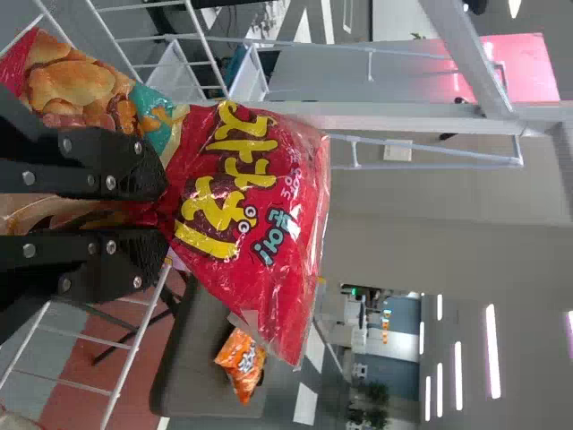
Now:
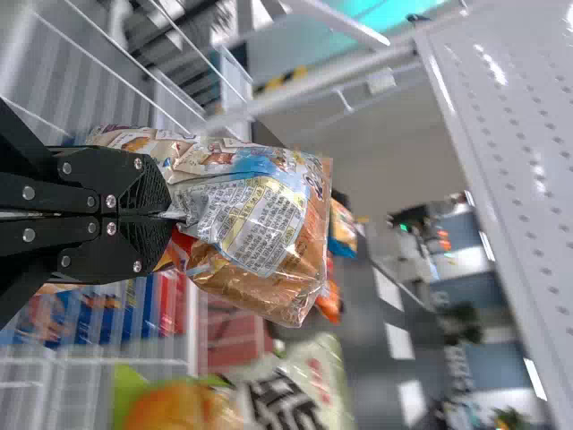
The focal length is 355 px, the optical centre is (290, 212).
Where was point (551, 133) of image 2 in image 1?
out of view
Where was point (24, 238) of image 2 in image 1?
on the gripper
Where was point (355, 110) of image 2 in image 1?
[362, 168]
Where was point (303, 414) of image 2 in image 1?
out of view
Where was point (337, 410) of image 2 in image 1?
out of view
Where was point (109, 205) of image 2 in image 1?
moved
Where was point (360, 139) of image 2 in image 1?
[354, 199]
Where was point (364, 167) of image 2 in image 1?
[345, 230]
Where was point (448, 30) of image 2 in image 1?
out of view
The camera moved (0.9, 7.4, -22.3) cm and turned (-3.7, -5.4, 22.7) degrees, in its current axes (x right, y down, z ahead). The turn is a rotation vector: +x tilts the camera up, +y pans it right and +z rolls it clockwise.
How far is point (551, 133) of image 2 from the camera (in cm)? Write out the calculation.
Same point in image 1: out of view, so can't triangulate
Depth by eye ≈ 31.9 cm
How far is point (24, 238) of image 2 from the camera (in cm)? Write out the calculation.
Same point in image 1: it moves with the camera, so can't triangulate
Depth by eye ≈ 9.5 cm
